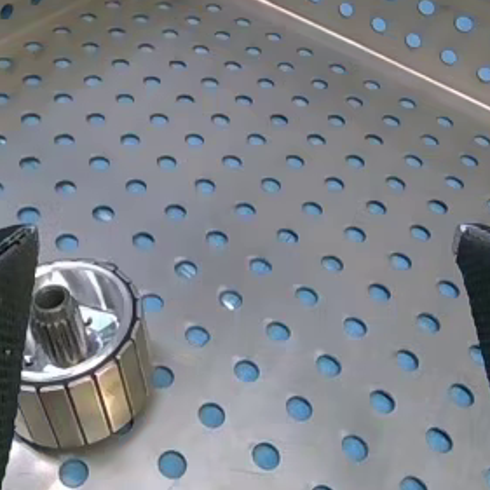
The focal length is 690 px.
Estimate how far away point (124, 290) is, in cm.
14.7
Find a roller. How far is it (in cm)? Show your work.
Pixel: (75, 347)
Opposite edges: (81, 446), (94, 262)
Span in pixels = √((94 − 81)² + (446 − 262)²) = 184 px
True span ≈ 3.8 cm
Depth = focal length × true span ÷ span in pixels = 690 × 3.8 ÷ 184 = 14.2 cm
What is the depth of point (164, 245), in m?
0.19
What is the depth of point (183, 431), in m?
0.15
